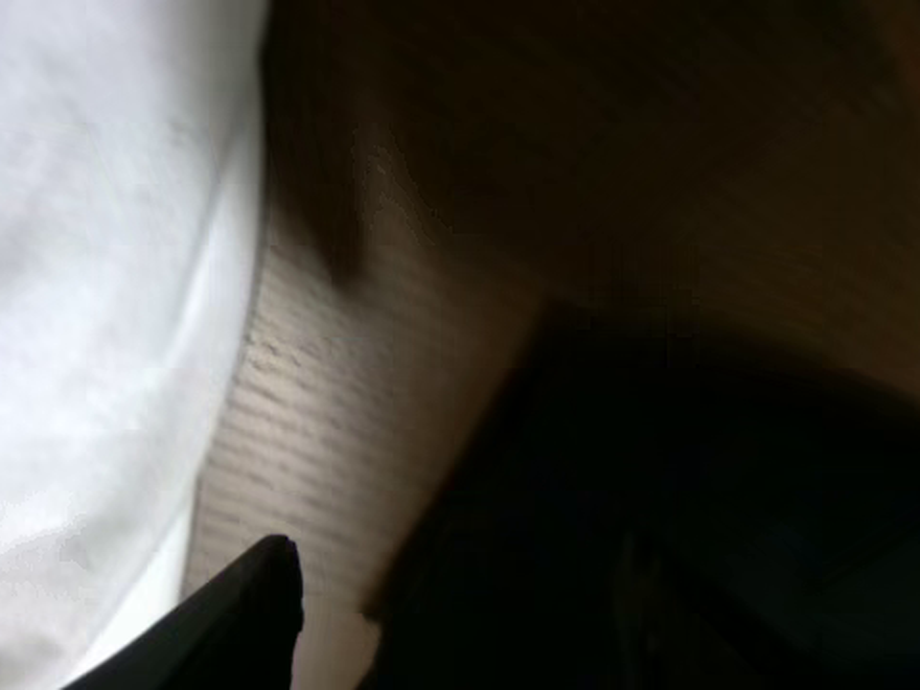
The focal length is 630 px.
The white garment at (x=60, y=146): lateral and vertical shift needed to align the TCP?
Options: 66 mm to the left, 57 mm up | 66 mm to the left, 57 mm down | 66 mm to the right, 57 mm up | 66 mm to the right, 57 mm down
66 mm to the left, 57 mm up
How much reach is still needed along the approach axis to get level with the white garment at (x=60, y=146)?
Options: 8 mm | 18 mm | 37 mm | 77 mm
37 mm
